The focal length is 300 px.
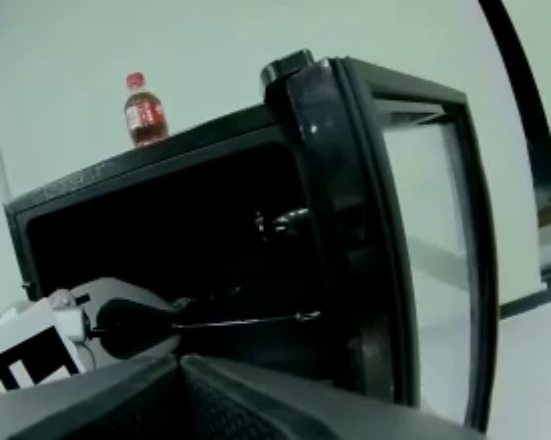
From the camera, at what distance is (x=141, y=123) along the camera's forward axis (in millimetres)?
406

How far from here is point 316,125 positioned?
192 millimetres

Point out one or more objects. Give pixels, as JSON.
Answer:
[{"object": "thin wire shelf", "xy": [254, 318]}]

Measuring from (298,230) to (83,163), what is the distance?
0.878m

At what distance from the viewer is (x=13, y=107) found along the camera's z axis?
0.847 m

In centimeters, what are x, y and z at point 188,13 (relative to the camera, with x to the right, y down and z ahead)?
(-21.9, -61.3, 76.4)

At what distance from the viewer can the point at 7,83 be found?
834mm

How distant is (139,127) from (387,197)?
1.205 ft

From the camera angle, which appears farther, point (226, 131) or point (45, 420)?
point (226, 131)

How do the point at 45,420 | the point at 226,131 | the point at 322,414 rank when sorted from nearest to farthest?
the point at 45,420, the point at 322,414, the point at 226,131

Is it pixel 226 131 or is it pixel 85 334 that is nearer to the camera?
pixel 85 334

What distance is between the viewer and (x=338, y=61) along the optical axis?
17.3cm

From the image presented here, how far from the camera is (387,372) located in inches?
7.98

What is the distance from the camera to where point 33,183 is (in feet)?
2.890

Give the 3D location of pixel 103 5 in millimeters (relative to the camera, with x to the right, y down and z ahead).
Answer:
(-521, -736, 770)

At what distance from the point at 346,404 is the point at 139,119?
17.30 inches

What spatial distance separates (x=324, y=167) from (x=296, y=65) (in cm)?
6.9

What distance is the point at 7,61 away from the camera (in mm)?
820
